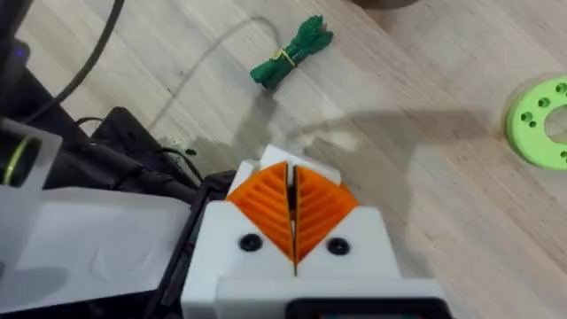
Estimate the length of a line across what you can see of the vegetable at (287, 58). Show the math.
Physical size ~ 9.5 cm
Edge pixels: (261, 83), (324, 24)
Size in pixels = sqrt((324 - 261)**2 + (83 - 24)**2) = 86 px
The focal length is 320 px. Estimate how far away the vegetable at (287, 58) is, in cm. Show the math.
Depth = focal length * physical size / size in pixels = 320 * 9.5 / 86 = 35.3 cm
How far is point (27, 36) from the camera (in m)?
0.448
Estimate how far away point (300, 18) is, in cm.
36.6
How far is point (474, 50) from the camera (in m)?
0.332
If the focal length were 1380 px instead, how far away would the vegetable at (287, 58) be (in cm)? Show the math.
Depth = focal length * physical size / size in pixels = 1380 * 9.5 / 86 = 152.4 cm
